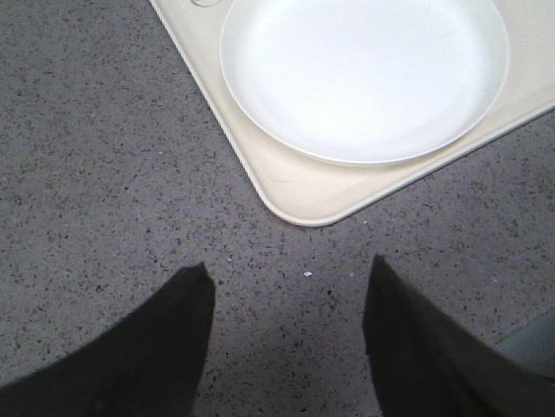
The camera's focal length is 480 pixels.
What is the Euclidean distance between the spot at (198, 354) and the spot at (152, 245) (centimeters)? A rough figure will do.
Roughly 18 centimeters.
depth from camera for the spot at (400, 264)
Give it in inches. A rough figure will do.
Roughly 11 inches.
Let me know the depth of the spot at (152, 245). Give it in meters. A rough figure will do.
That's 0.28 meters.
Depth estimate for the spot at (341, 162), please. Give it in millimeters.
The depth is 284 millimeters.
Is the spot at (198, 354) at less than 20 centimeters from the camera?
Yes
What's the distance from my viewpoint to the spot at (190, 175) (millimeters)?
It's 302 millimeters away.
